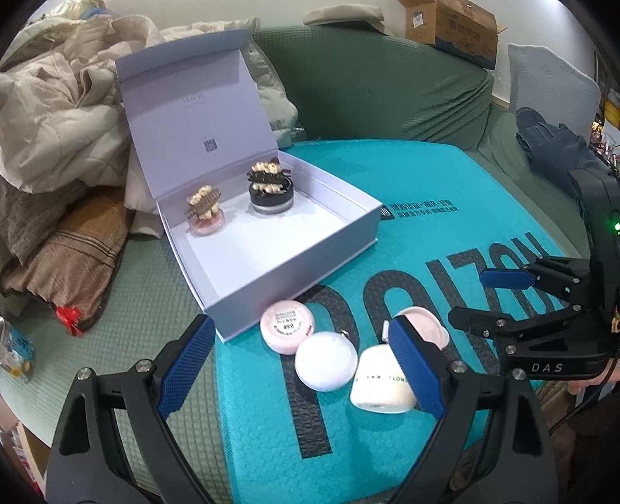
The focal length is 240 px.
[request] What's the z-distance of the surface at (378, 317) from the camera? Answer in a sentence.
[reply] The camera is 23.1 cm from the surface at (378, 317).
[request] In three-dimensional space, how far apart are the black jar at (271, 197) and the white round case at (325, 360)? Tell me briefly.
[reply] Close to 22.9 cm.
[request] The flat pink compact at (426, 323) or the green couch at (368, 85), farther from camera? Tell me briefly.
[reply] The green couch.
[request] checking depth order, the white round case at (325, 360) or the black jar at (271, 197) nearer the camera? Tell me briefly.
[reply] Going with the white round case.
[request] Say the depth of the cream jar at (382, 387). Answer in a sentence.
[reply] I'd say 13.5 cm.
